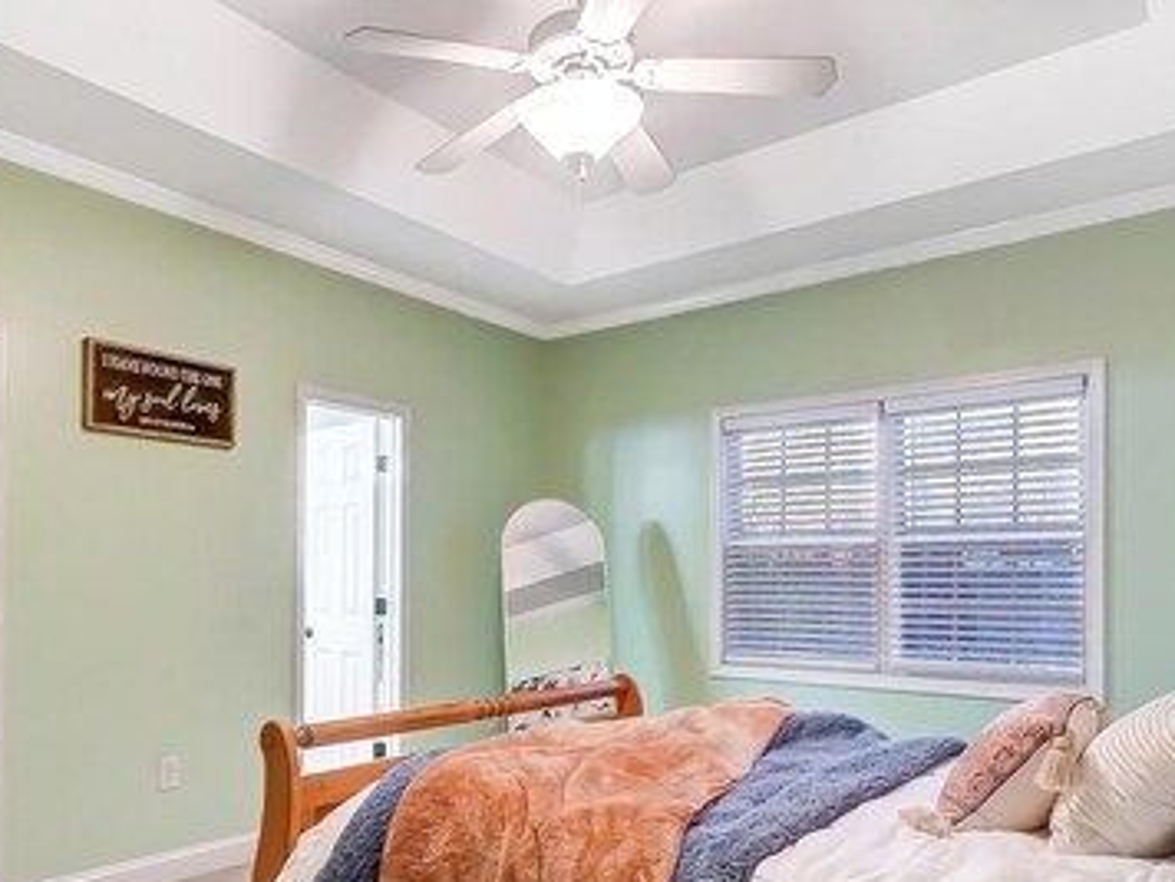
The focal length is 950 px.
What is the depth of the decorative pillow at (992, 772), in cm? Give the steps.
Edge pixels: (1068, 691), (939, 836)
Physical size ≈ 36.6 cm
Size in the image = √((1068 - 939)² + (836 - 691)²) = 194 px
Distance = focal length · physical size / size in the image = 950 · 36.6 / 194 = 179.2 cm
